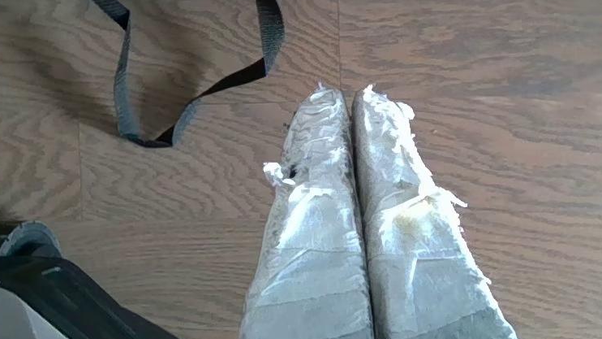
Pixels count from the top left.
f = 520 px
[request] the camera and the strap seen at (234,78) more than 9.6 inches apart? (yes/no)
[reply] Yes.
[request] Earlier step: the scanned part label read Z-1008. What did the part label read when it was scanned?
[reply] The part label read Z-1008.
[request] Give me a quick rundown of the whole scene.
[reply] The camera looks down at a brown wood-grain surface, with two silvery, tape-wrapped fingers side by side coming up from the bottom edge. A dark woven strap loops in from the top left. A black and grey object is partly visible at the lower left.
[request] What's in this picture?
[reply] Two tape-wrapped gripper fingers sit over a wood-grain floor, with a dark strap at the top and a black and grey object in the lower left corner.
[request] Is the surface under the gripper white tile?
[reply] No, it's brown wood-grain planks.
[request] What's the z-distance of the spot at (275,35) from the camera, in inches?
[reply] 20.7 inches.
